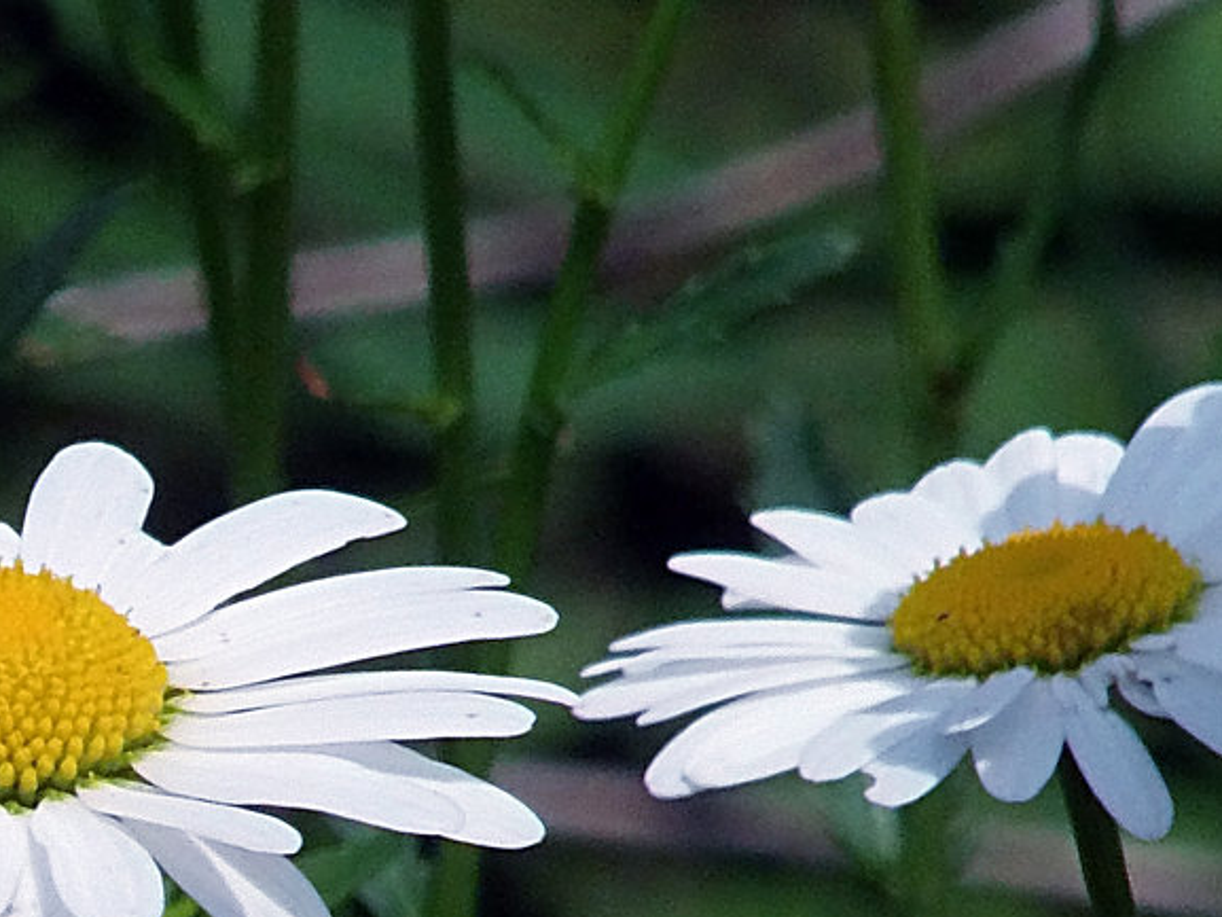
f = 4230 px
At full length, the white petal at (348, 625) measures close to 0.02 m.
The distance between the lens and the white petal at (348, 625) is 0.20 m.
